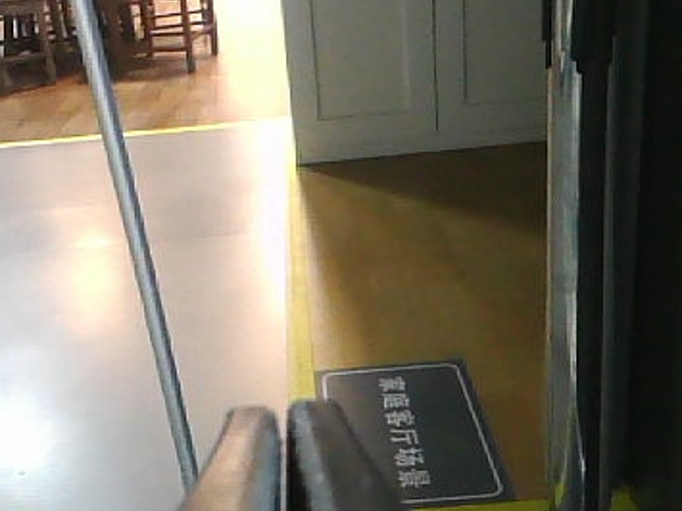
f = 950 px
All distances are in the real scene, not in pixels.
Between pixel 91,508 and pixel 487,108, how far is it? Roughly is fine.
217 centimetres
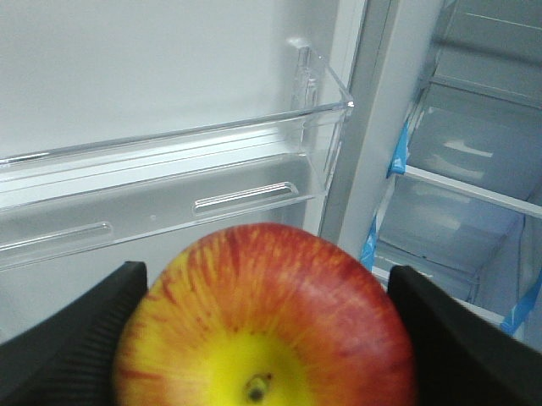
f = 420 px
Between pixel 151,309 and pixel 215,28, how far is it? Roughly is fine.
25 centimetres
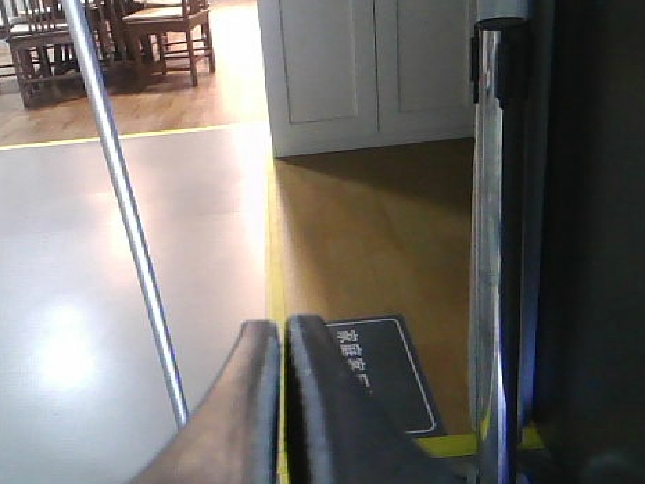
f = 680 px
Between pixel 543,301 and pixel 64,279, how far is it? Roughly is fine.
163 centimetres
